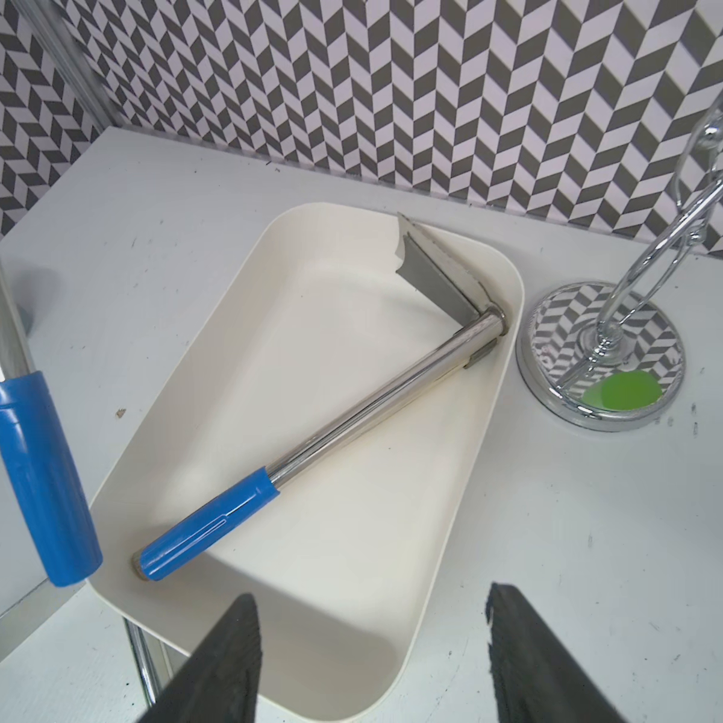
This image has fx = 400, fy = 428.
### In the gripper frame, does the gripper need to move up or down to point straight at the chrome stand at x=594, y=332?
Down.

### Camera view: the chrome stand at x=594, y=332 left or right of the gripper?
Right.

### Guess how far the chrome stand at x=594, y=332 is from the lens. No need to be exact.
39 centimeters.

